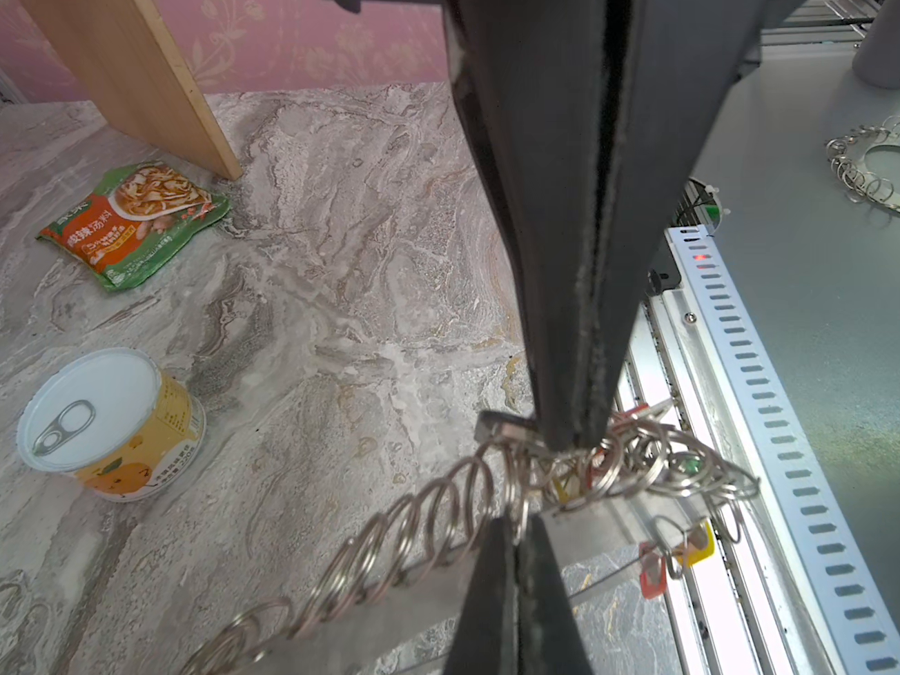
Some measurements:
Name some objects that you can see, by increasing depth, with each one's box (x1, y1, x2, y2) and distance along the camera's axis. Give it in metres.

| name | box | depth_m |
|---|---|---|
| yellow tin can | [17, 348, 205, 502] | 0.279 |
| green food packet | [38, 161, 230, 291] | 0.437 |

